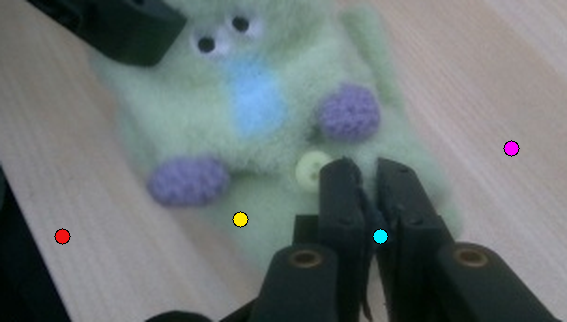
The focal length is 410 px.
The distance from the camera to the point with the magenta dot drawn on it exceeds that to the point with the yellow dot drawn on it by 3 centimeters.
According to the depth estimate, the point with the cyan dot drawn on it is 8 centimeters from the camera.
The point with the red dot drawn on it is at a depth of 16 centimeters.
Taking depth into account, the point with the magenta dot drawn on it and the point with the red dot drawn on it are 17 centimeters apart.
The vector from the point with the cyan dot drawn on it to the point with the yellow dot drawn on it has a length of 4 centimeters.
